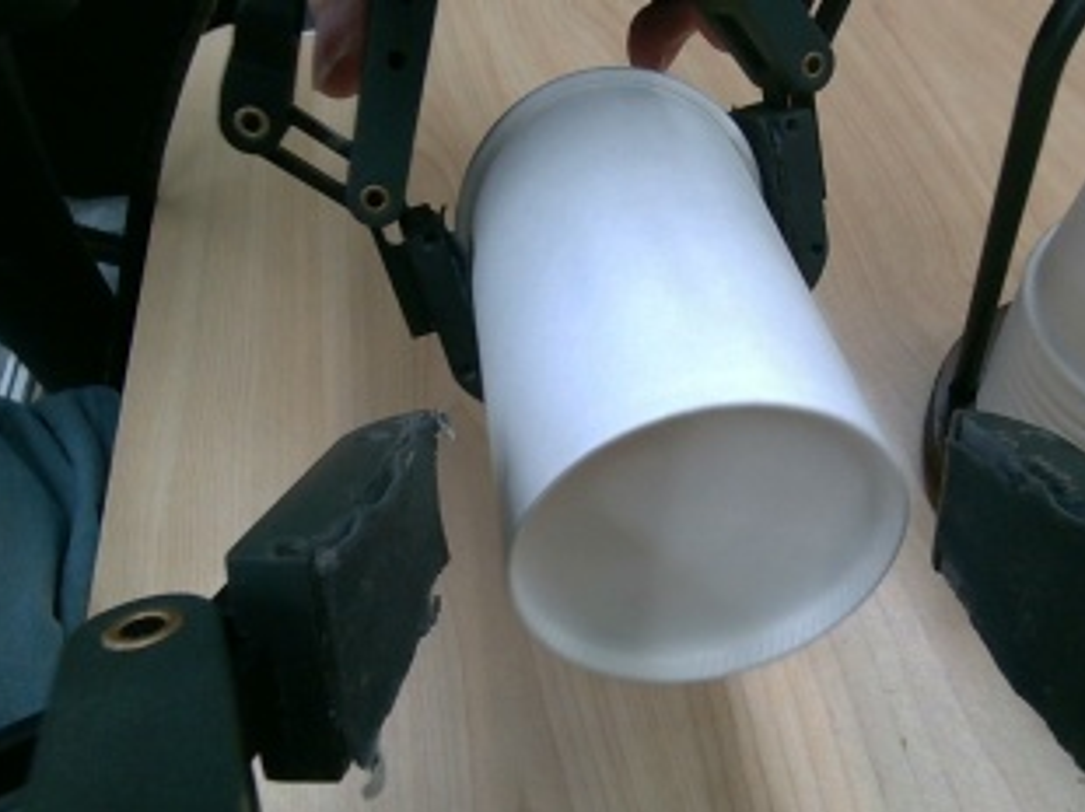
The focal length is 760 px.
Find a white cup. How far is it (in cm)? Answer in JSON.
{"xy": [698, 481], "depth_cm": 10.2}
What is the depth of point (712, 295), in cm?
10.6
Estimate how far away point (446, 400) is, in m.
0.260
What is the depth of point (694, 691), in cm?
19.5
